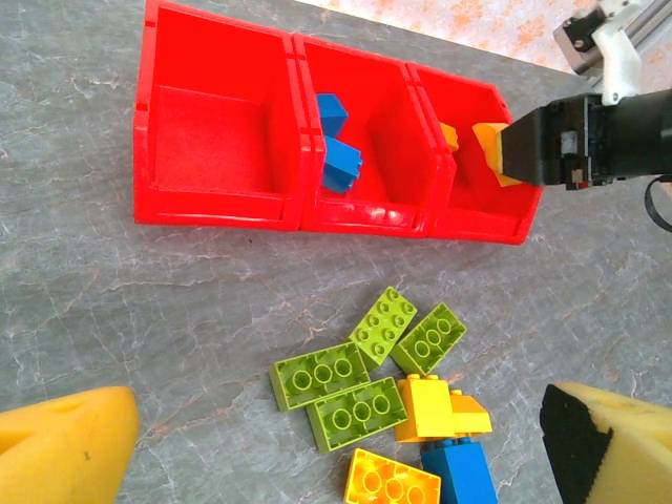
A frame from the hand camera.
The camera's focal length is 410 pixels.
Would pulling the three-bin red tray located at x=229, y=139 to the right bring it closer to the centre of the photo? yes
After a quarter turn clockwise of the image, which of the big blue brick located at x=343, y=158 or the green lego located at x=351, y=415 lies closer to the right edge? the big blue brick
